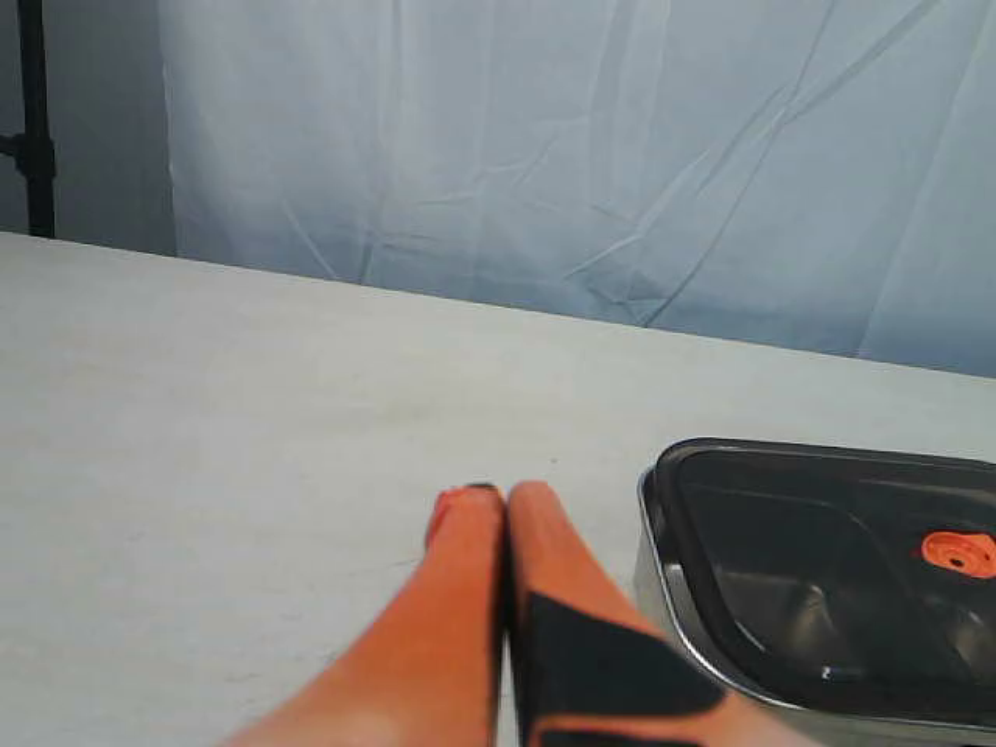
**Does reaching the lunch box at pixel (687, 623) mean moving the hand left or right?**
right

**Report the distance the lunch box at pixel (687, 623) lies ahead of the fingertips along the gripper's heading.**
5.2 in

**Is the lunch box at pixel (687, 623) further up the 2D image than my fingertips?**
no

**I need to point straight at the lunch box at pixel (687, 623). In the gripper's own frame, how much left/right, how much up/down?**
right: 2.7 in, then down: 5.1 in

